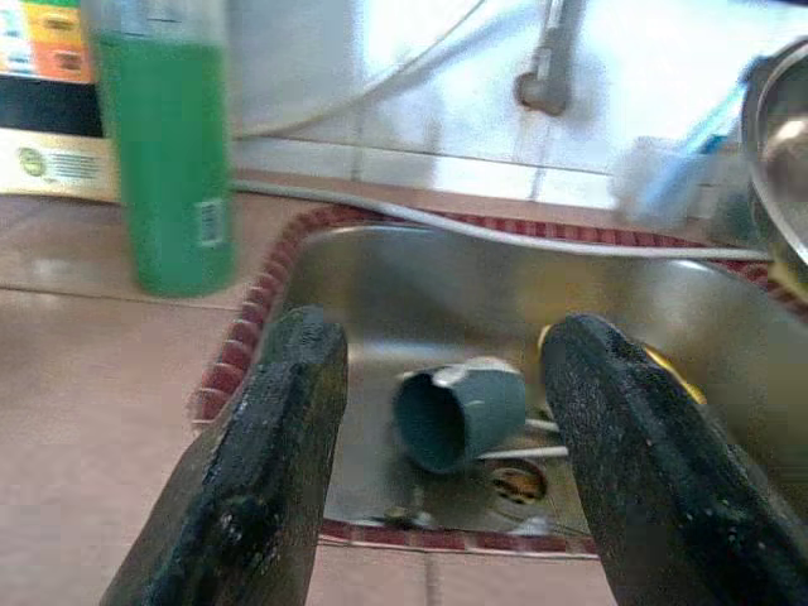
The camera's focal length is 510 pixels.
Tell me how long the grey cup @ (461,410) is, end to end. Reply in plain English. 108 mm, roughly.
is the grey cup @ (461,410) over 40 mm wide Yes
I want to know how far the grey cup @ (461,410) is from the camera. Reply in plain English. I'd say 390 mm.
